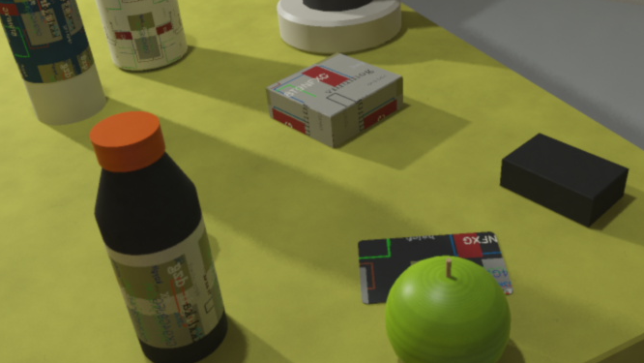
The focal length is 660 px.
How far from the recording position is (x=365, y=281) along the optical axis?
1.274 feet

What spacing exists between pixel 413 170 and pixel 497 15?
2.396 metres

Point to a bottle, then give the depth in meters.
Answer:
(157, 242), 0.303 meters

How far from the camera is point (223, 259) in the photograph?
1.364ft

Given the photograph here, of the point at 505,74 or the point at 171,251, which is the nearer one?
the point at 171,251

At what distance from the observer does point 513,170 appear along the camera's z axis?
0.435 metres

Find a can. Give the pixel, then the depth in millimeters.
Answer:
(136,3), 604 millimeters

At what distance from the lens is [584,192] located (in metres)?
0.401

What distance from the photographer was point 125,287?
32.4cm

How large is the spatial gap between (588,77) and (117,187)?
7.127 ft

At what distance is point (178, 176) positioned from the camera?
1.011ft

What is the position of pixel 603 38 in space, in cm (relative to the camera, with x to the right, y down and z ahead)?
(105.7, -53.6, 243.3)

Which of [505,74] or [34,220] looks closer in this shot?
[34,220]

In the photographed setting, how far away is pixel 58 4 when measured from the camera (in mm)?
524

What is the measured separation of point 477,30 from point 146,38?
2154 mm

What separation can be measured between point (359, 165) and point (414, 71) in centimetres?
15.6

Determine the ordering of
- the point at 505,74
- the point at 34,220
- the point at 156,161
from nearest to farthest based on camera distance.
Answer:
1. the point at 156,161
2. the point at 34,220
3. the point at 505,74

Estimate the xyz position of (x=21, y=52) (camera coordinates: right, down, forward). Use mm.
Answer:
(-240, -103, 537)

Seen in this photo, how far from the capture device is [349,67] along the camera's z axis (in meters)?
0.555

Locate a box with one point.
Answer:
[564,178]
